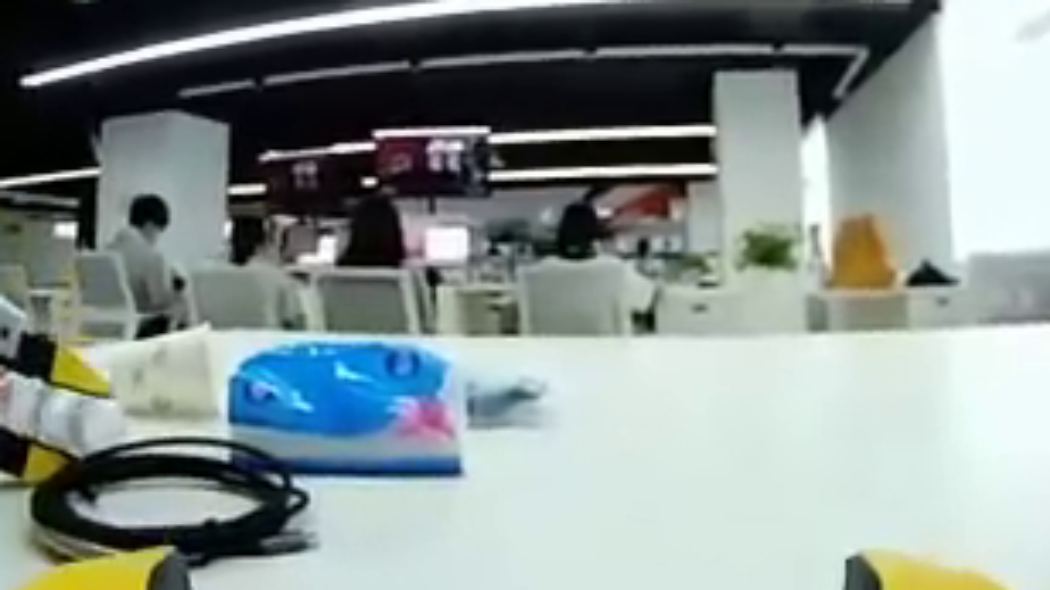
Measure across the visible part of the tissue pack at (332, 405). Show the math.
Actual size ~ 14.0 cm
Edges: (226, 405), (465, 405)
Size in pixels = 465 - 226 = 239 px
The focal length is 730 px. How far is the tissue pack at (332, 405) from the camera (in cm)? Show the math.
Depth = focal length * actual size / size in pixels = 730 * 14.0 / 239 = 42.8 cm
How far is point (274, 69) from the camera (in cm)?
483.0
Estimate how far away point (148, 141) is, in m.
4.801
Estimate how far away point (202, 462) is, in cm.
34.5
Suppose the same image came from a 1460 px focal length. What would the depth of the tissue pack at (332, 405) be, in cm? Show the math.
Depth = focal length * actual size / size in pixels = 1460 * 14.0 / 239 = 85.5 cm
